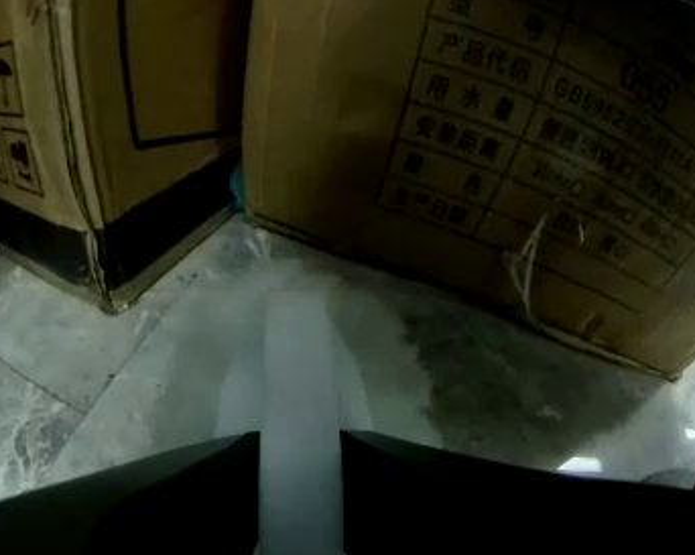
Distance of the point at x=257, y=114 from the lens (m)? 0.228 m
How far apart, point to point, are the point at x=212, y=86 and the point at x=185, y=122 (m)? 0.040 m
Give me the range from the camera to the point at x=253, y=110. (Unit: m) 0.227 m
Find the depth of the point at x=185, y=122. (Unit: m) 0.187 m
